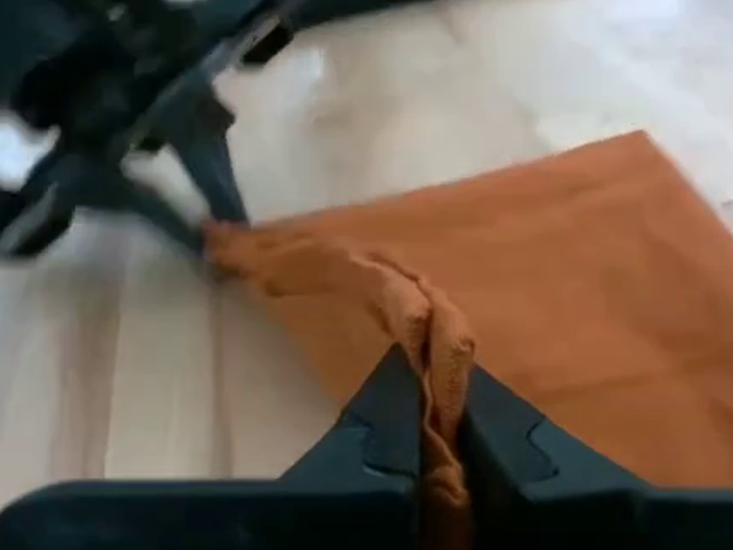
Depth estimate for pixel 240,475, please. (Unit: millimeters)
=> About 198mm.
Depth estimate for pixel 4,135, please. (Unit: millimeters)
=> About 409mm.
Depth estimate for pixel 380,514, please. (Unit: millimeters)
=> About 35mm.
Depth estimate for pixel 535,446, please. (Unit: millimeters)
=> About 66mm.
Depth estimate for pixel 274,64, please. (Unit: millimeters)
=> About 427mm.
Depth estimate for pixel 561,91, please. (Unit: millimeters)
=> About 341mm.
